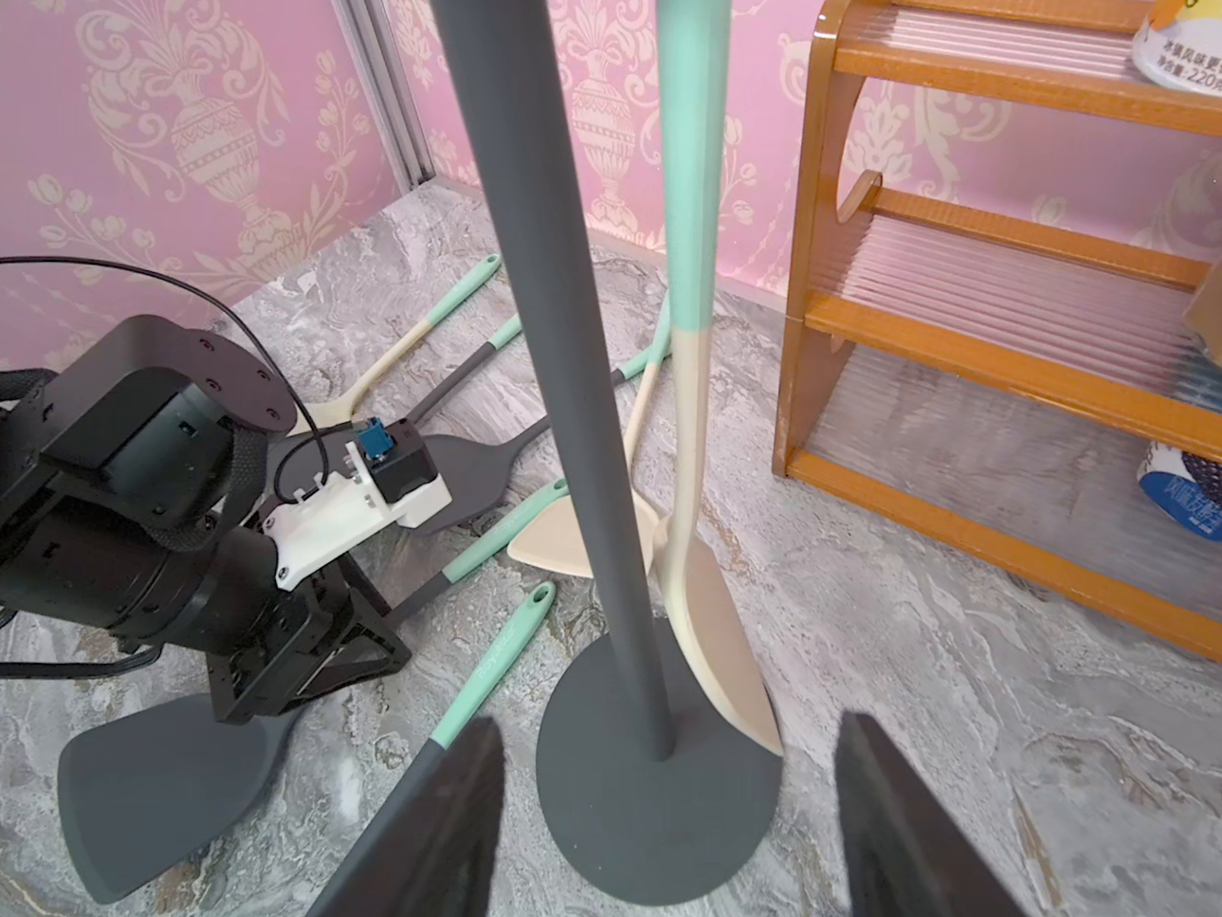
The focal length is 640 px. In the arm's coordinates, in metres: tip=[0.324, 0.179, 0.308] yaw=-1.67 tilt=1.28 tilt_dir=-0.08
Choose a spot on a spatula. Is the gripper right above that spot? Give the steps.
Spatula: pixel (683, 326)
Spot straight below the gripper: below the image
Offset right in the image ≈ 0.003 m
Offset up in the image ≈ 0.090 m
Image right, in the arm's axes = (cos(yaw), sin(yaw)) = (cos(-1.67), sin(-1.67)) = (-0.099, -0.995)
Image up, in the arm's axes = (-sin(yaw), cos(yaw)) = (0.995, -0.099)
Move = offset right · image right + offset up · image up = 0.003 · (-0.099, -0.995) + 0.090 · (0.995, -0.099) = (0.089, -0.012) m
Goal = tip + move = (0.324, 0.179) + (0.089, -0.012) = (0.413, 0.167) m
Distance to move = √(0.089² + (-0.012)²) = 0.090 m
Lined up (within 0.02 m)? 0.090 ≥ 0.02, so no
